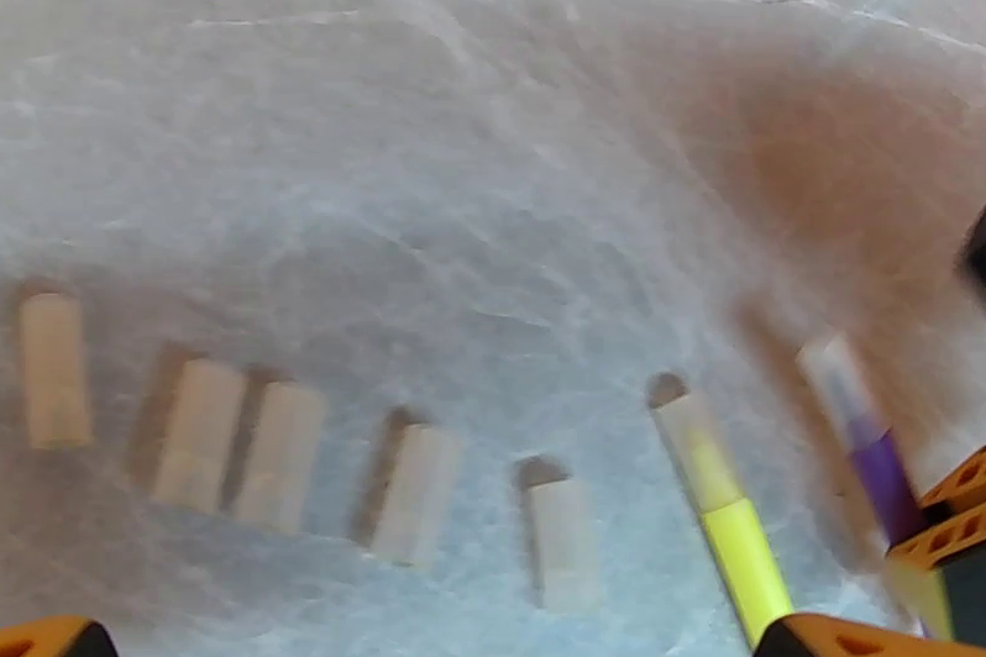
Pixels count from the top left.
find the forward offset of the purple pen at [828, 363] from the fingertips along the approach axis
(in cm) 12.2 cm in the pointing direction.
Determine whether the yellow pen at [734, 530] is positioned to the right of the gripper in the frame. Yes.
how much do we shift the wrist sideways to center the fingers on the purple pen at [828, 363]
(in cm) Roughly 13.7 cm right.
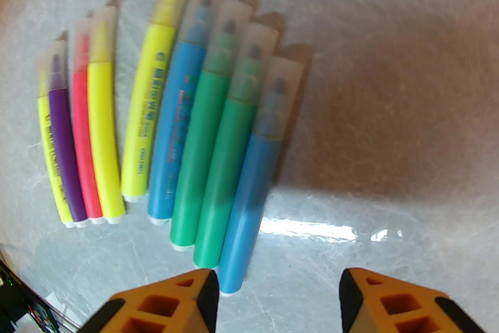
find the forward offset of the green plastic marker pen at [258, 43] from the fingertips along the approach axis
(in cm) 7.5 cm in the pointing direction.
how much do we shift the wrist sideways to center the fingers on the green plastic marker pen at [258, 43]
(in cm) Roughly 0.8 cm left.
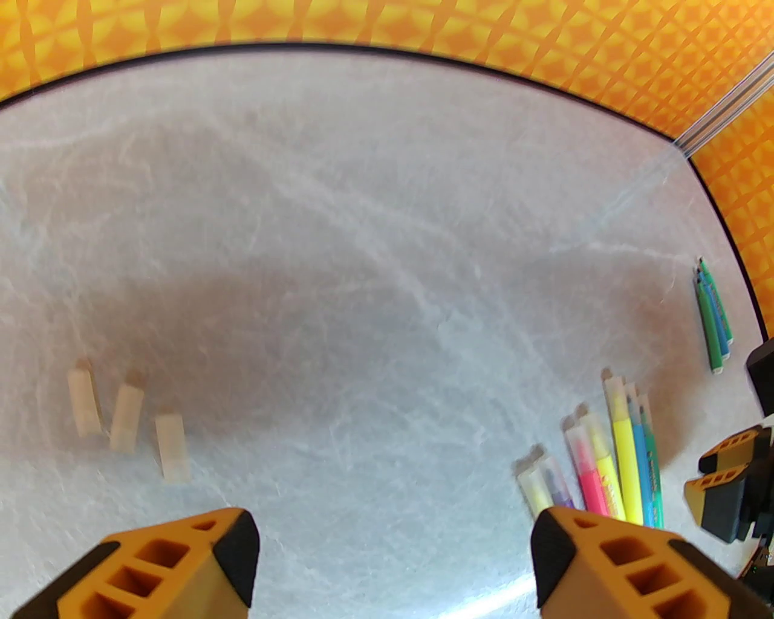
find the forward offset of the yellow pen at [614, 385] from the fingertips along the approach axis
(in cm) 16.7 cm in the pointing direction.
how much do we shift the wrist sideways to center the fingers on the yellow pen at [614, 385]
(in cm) Roughly 20.0 cm right.
